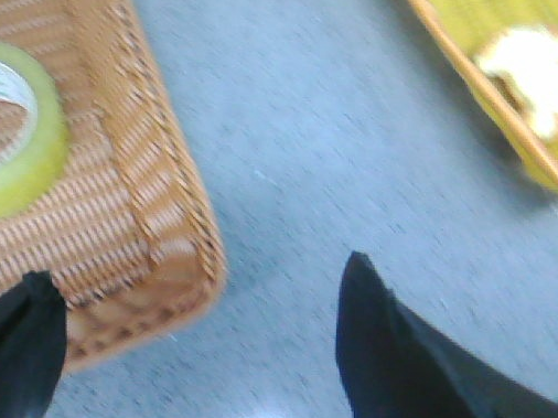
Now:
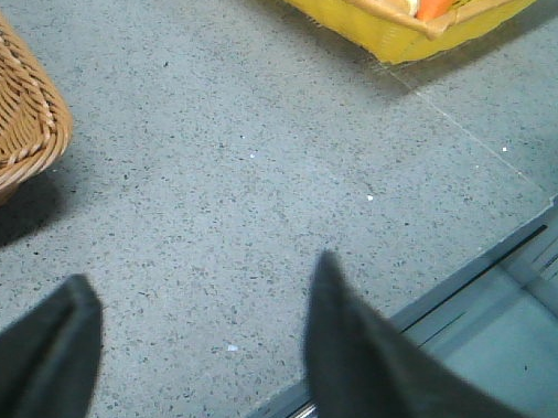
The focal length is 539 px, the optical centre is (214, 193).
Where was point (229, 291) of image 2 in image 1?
[326, 408]
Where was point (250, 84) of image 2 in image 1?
[388, 173]
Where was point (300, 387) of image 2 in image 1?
out of view
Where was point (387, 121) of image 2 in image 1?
[514, 244]
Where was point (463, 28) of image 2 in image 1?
out of view
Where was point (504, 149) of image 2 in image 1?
out of view
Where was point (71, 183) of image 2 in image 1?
hidden
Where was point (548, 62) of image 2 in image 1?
out of view
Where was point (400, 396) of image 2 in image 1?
on the gripper
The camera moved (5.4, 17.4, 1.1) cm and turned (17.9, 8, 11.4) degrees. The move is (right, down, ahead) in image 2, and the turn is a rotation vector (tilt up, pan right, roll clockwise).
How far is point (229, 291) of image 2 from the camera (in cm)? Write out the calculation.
Match in image 1: (326, 408)
Lens distortion: small
With the camera's turn undone = (326, 408) rotated by (-17.9, -8, -11.4) degrees = (328, 603)
Disparity in y = 603 - 291 = 312 px
Pixels from centre = 603 - 193 = 410 px
Depth = (focal length * move down - pixels from centre * move ahead) / disparity = (539 * 17.4 - 410 * 1.1) / 312 = (9378.6 - 451) / 312 = 8927.6 / 312 = 28.6 cm
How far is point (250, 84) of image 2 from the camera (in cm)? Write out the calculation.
Match in image 1: (388, 173)
Lens distortion: small
With the camera's turn undone = (388, 173) rotated by (-17.9, -8, -11.4) degrees = (321, 315)
Disparity in y = 315 - 84 = 231 px
Pixels from centre = 315 - 193 = 122 px
Depth = (focal length * move down - pixels from centre * move ahead) / disparity = (539 * 17.4 - 122 * 1.1) / 231 = (9378.6 - 134.2) / 231 = 9244.4 / 231 = 40.0 cm
